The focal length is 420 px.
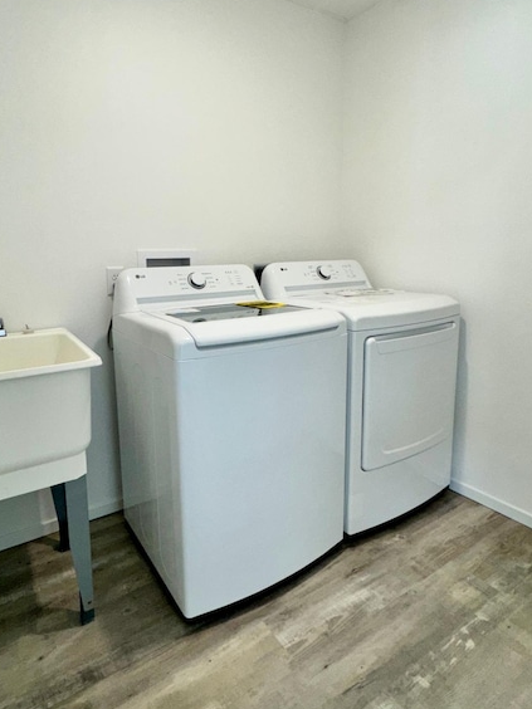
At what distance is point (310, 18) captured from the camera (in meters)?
1.98

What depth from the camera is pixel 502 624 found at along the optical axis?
138 cm

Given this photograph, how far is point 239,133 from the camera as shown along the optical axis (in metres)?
1.87

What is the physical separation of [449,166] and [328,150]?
26.8 inches

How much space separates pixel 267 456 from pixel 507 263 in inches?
48.7

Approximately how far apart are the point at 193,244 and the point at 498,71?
139 cm

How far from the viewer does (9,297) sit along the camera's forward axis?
57.2 inches

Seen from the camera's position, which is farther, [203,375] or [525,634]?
[525,634]

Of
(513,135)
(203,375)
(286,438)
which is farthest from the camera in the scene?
(513,135)

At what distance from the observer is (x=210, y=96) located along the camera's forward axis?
175 centimetres

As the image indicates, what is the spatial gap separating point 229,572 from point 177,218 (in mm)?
1349

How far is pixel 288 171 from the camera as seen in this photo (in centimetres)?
208

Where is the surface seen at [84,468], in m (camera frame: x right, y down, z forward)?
(-0.51, 0.31, 1.19)

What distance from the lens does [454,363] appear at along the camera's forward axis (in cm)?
183

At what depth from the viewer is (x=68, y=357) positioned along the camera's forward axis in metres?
1.36

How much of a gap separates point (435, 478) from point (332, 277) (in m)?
1.01

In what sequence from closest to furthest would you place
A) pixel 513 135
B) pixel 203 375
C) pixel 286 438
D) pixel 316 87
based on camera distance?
pixel 203 375, pixel 286 438, pixel 513 135, pixel 316 87

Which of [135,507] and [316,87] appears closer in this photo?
[135,507]

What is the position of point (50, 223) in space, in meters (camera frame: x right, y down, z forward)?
(-0.81, -0.50, 1.48)

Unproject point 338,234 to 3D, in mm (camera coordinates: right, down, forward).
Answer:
(410, -699, 2376)

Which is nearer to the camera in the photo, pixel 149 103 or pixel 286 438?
pixel 286 438

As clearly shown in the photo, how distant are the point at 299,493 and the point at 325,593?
0.35 metres

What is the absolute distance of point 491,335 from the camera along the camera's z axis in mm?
1812
